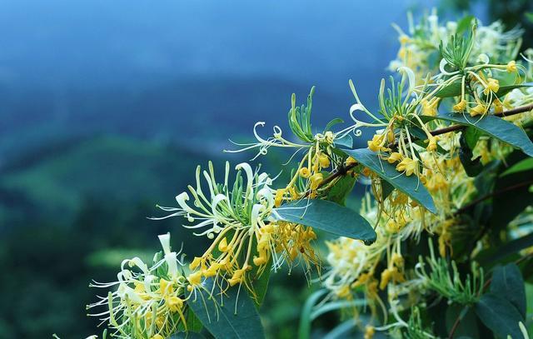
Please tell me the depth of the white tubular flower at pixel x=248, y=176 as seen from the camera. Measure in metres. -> Roughly 0.631 metres.
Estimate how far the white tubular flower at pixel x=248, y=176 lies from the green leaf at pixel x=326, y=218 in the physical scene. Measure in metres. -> Roughly 0.060 metres.
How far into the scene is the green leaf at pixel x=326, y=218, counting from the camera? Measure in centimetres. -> Roughly 60.2 centimetres.
